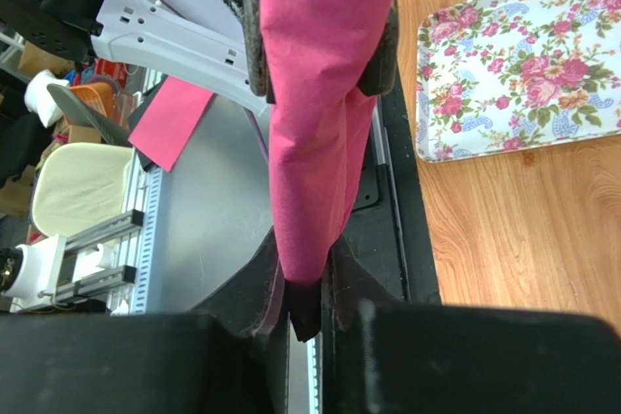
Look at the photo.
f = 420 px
> What is the lateral distance, with direction, from the gripper tips to the floral-print tray at pixel x=578, y=55, in mm? Answer in JSON. Use signs: + is left.
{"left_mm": -281}
